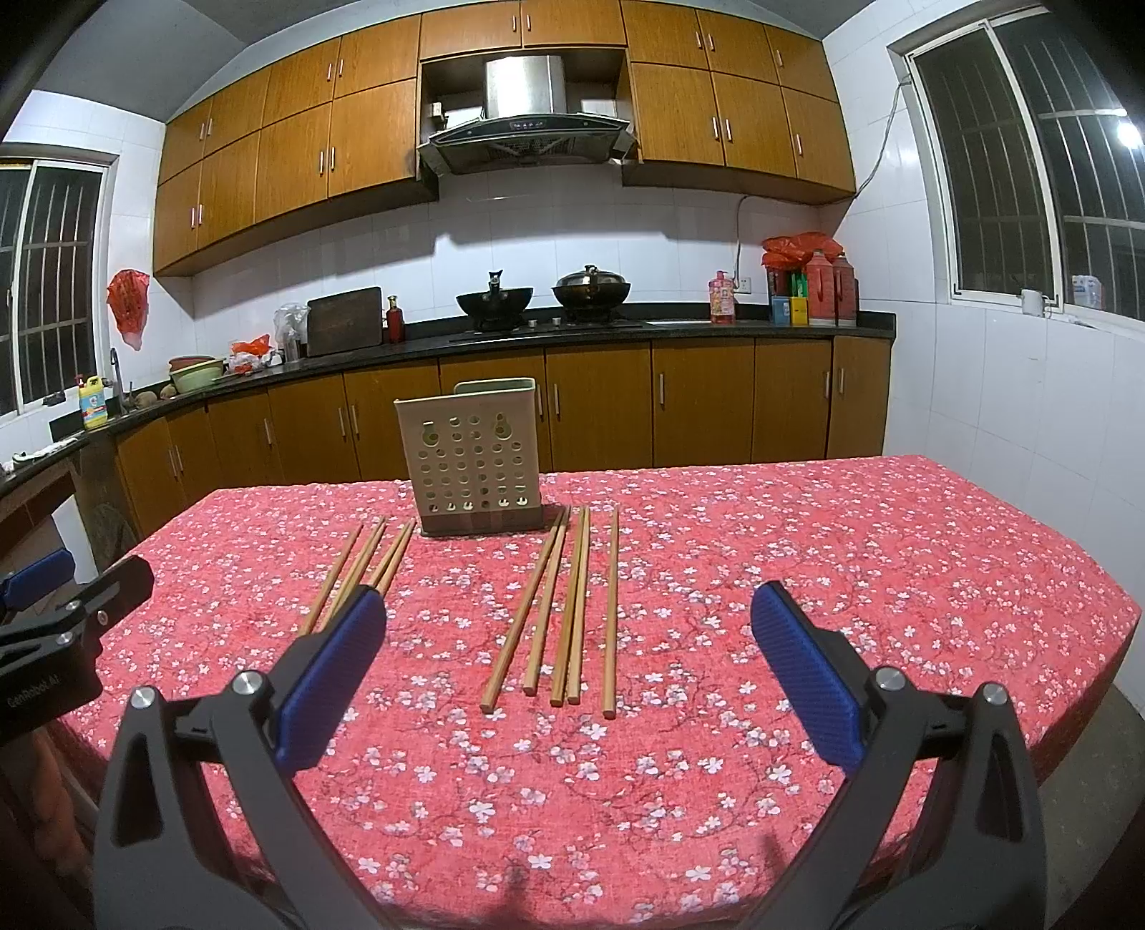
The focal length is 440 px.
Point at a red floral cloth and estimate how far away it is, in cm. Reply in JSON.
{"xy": [670, 812], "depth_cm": 15.6}
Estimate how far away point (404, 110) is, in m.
1.296
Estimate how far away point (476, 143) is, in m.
1.394
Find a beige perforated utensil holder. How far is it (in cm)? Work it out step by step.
Pixel: (471, 441)
Opposite edges: (407, 464), (537, 452)
Size in the image = √((537 - 407)² + (464 - 452)²) = 131 px
Real size ≈ 12.9 cm
Depth = focal length · real size / size in the image = 440 · 12.9 / 131 = 43.3 cm
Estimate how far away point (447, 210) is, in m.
1.803
